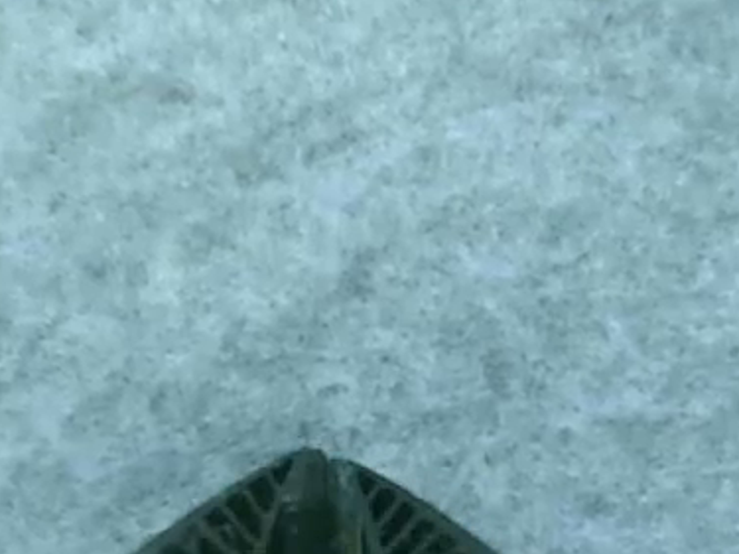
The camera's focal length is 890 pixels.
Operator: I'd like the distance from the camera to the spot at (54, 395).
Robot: 13.1 centimeters.
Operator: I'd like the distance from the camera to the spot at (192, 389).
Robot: 13.0 centimeters.
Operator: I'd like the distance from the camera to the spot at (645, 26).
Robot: 13.5 centimeters.
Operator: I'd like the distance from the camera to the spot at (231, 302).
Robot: 13.1 centimeters.
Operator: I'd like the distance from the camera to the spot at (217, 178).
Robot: 13.6 centimeters.
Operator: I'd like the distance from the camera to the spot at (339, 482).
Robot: 11.7 centimeters.
